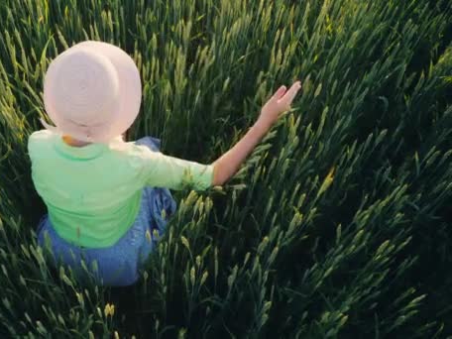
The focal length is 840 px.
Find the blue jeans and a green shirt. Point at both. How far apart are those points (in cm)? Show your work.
Blue jeans: at (125, 248), depth ≈ 309.4 cm
Green shirt: at (103, 183), depth ≈ 286.1 cm
Offset across the image ≈ 25.1 cm
Depth offset = 309.4 - 286.1 = 23.3 cm
Straight-line distance = √(offset across the image² + depth offset²) = √(25.1² + 23.3²) = 34.2 cm
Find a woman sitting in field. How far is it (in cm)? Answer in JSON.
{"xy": [111, 167], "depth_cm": 285.6}
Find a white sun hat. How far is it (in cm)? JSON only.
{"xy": [92, 92], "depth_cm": 262.0}
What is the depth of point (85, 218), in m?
2.970
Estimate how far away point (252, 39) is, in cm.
366.3
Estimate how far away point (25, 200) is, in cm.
337.6
